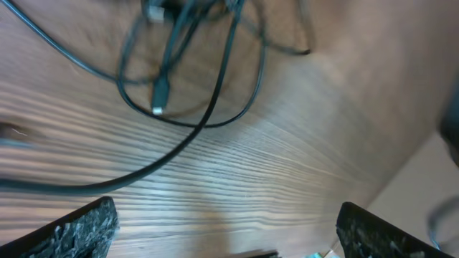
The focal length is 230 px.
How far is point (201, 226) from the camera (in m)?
0.31
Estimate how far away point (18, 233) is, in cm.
18.3
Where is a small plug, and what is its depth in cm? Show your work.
Position in the image: (160, 97)
Edge pixels: (158, 115), (162, 75)
Span in the image = √((162 - 158)² + (115 - 75)²) = 40 px
Actual span ≈ 3.3 cm
Distance = focal length × actual span / span in the image = 230 × 3.3 / 40 = 19.0 cm
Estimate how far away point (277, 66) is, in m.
0.23
